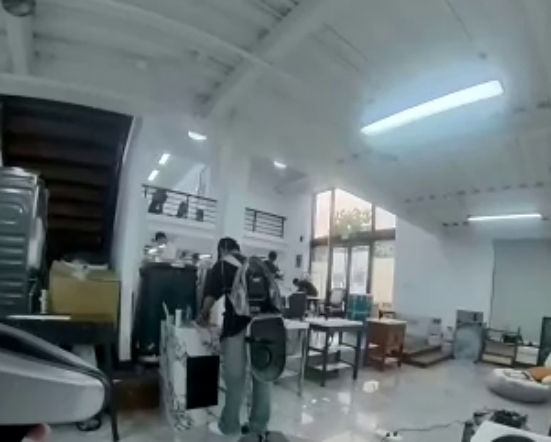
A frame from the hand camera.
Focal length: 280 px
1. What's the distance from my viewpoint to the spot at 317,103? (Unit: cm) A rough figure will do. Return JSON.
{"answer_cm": 268}
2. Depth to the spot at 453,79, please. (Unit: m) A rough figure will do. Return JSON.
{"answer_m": 2.03}
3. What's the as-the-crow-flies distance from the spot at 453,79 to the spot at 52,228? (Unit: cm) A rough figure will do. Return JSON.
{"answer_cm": 450}
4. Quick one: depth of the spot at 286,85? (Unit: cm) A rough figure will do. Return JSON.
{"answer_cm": 248}
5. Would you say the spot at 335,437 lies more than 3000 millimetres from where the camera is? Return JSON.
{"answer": false}
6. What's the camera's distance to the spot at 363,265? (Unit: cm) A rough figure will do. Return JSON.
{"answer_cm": 549}
